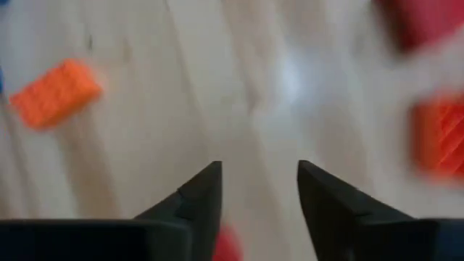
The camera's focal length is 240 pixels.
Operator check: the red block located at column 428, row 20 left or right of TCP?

right

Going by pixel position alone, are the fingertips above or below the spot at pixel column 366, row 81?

below

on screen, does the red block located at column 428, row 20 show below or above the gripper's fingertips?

above

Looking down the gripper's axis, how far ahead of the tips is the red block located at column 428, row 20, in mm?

81 millimeters

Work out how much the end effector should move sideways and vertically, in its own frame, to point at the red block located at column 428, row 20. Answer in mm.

right by 120 millimeters and up by 71 millimeters

